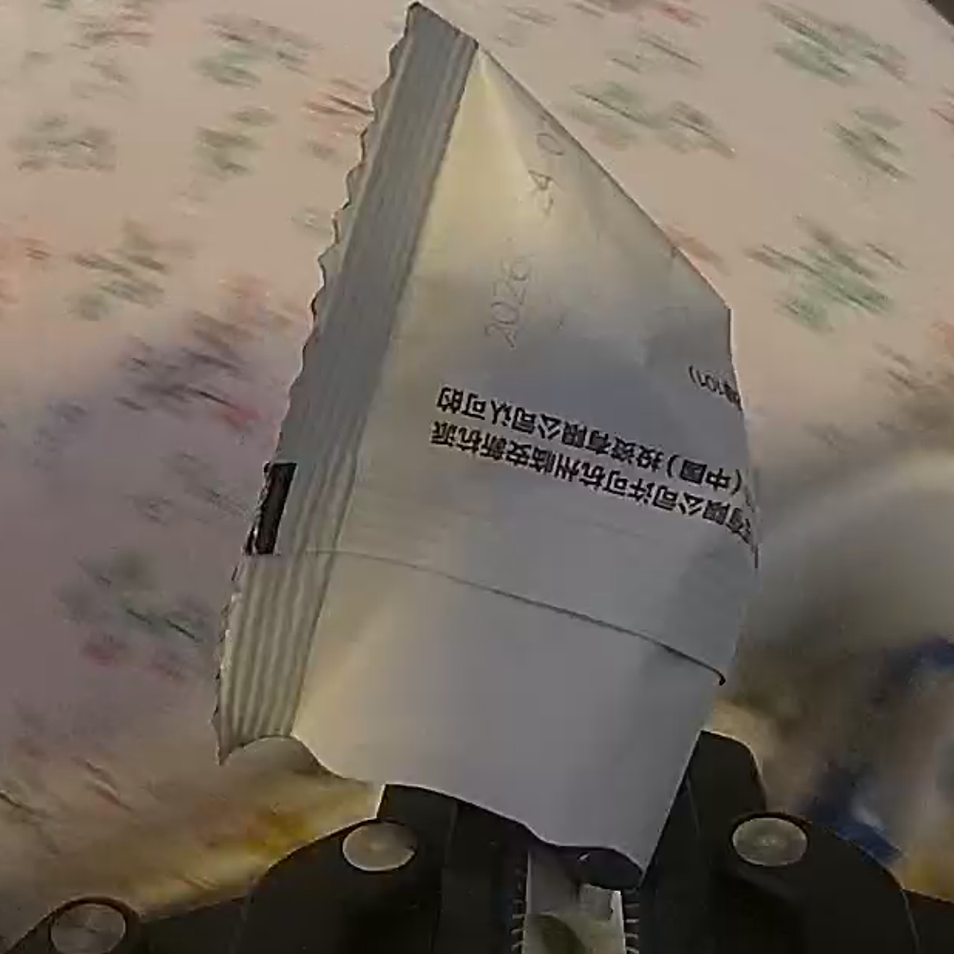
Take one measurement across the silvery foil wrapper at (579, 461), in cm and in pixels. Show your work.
Real size ≈ 4.6 cm
Opposite edges: (297, 378), (754, 513)
Size in pixels = √((754 - 297)² + (513 - 378)²) = 477 px
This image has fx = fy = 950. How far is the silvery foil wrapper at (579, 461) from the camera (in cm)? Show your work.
Depth = focal length · real size / size in pixels = 950 · 4.6 / 477 = 9.2 cm
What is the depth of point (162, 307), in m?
0.273
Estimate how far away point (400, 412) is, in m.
0.085
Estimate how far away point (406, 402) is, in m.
0.085
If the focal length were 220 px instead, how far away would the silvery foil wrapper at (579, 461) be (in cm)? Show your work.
Depth = focal length · real size / size in pixels = 220 · 4.6 / 477 = 2.1 cm
